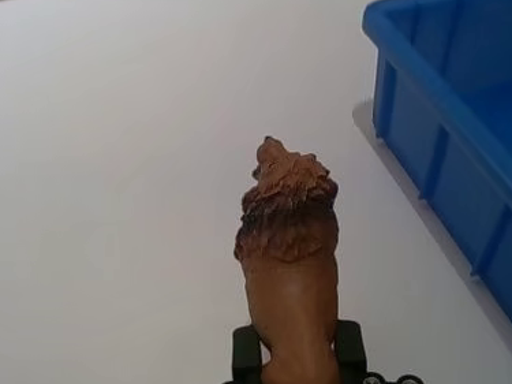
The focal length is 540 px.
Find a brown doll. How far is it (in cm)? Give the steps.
Pixel: (288, 232)
Edge pixels: (248, 295), (336, 294)
Size in the image = sqrt((336 - 248)^2 + (295 - 294)^2) = 88 px
Physical size: about 2.7 cm
Depth = focal length * physical size / size in the image = 540 * 2.7 / 88 = 16.6 cm
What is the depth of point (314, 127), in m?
0.304
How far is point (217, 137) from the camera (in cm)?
30.0
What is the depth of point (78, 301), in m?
0.234
